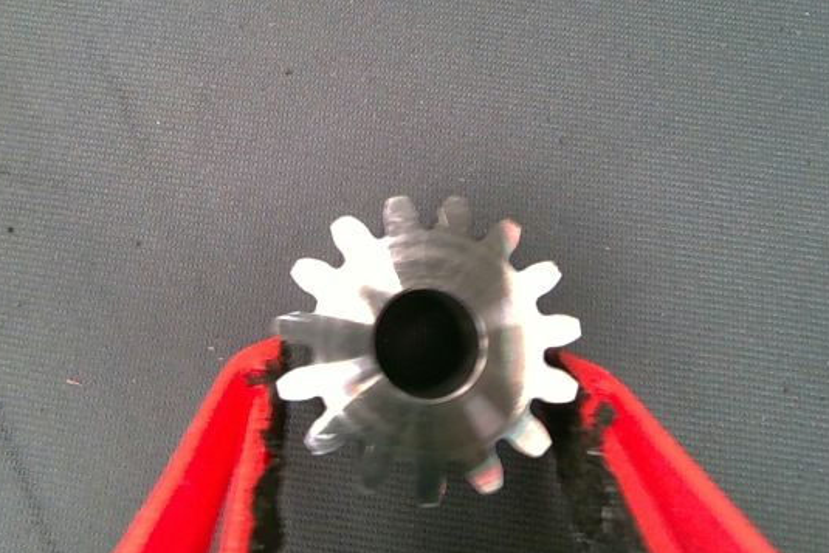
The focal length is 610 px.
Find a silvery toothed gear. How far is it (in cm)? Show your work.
Pixel: (429, 335)
Edge pixels: (426, 228), (426, 504)
Span in pixels = 504 − 228 = 276 px
True span ≈ 3.7 cm
Distance from the camera = focal length × true span ÷ span in pixels = 610 × 3.7 ÷ 276 = 8.2 cm
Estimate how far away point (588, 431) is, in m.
0.079
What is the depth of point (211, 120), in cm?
11.0
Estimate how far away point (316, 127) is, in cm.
11.1
